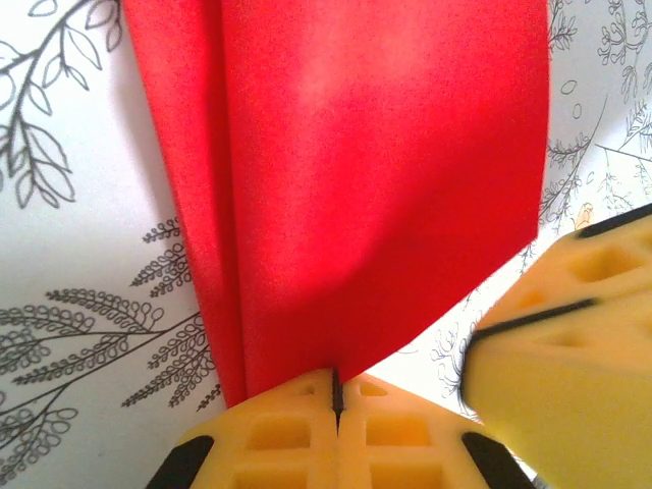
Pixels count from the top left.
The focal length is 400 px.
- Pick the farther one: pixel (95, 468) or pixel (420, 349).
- Pixel (420, 349).
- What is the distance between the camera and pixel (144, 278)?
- About 6.9 centimetres.
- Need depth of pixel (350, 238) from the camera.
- About 8.1 centimetres.
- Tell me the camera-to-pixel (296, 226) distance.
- About 7.4 centimetres.
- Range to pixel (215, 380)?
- About 7.9 centimetres.
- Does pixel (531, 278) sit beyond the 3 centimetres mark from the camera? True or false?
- True.
